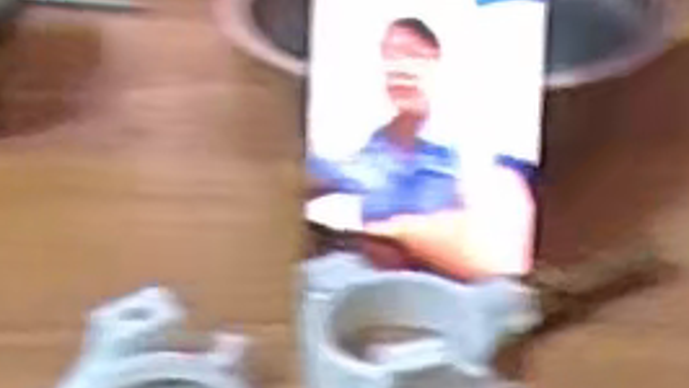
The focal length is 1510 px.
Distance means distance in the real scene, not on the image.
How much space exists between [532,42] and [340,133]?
6.9 cm

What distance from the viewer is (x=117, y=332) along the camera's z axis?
43.6cm

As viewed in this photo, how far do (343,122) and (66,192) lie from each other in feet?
0.638

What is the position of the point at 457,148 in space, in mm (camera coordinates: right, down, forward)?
(37, -15, 491)

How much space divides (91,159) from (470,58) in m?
0.242

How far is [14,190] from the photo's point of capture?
0.638 meters

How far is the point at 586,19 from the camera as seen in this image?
59.0 cm

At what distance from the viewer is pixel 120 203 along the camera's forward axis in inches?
26.01

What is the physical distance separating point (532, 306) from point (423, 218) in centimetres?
5.1

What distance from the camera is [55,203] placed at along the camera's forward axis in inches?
25.29

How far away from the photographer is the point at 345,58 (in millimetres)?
495

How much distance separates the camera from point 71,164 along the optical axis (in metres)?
0.665

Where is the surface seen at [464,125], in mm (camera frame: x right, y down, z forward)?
(39, -22, 490)

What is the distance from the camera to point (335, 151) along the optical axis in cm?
49.8

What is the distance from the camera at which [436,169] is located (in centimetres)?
49.3

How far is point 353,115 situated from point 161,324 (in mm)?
102

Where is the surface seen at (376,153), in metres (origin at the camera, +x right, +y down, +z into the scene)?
(0.011, -0.013, 0.494)
